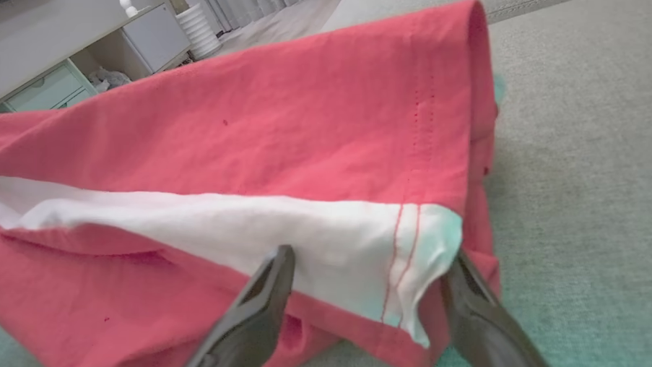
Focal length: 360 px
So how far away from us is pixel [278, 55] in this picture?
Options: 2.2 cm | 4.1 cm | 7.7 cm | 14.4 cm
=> 14.4 cm
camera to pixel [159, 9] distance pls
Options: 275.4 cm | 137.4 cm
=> 275.4 cm
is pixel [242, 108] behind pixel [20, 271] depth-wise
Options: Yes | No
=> No
